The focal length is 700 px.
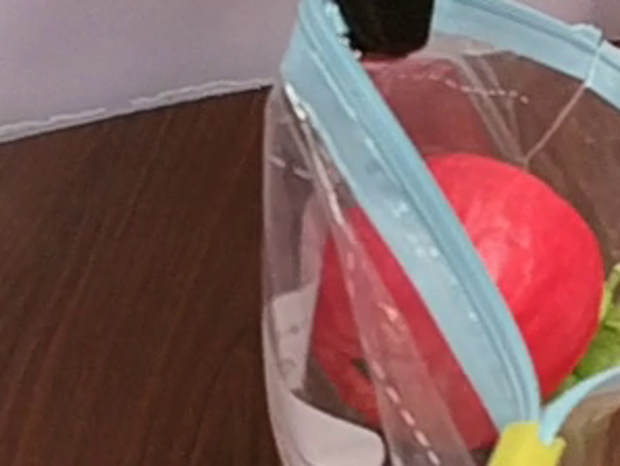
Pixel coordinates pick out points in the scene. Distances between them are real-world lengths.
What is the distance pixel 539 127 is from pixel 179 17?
473mm

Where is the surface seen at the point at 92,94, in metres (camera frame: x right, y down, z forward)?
(-0.215, -0.137, 0.660)

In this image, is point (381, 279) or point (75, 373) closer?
point (381, 279)

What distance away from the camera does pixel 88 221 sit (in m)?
0.491

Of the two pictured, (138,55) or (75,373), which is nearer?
(75,373)

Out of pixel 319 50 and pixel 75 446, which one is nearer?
pixel 319 50

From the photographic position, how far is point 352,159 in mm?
112

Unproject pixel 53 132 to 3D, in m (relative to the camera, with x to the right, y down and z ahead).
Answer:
(-0.238, -0.094, 0.616)

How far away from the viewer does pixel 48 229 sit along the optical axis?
49.9 centimetres

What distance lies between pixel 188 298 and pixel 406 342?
298 millimetres

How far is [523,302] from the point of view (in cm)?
15.1

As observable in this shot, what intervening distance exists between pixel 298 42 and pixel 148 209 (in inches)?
14.93

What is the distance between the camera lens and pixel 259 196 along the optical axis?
45.1cm

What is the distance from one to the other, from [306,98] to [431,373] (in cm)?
5.0

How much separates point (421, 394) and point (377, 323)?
0.014m

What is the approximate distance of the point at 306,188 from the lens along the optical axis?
118 millimetres

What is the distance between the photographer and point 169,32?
0.600 meters

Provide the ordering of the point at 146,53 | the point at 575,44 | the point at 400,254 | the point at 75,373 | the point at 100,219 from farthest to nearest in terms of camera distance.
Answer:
the point at 146,53 → the point at 100,219 → the point at 75,373 → the point at 575,44 → the point at 400,254

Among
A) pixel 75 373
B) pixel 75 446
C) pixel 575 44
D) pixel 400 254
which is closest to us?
pixel 400 254

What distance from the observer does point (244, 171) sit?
47.5 cm

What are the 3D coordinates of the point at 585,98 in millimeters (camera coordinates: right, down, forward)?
(74, -37, 176)

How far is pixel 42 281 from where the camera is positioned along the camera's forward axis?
0.455m

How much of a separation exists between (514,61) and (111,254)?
345 mm
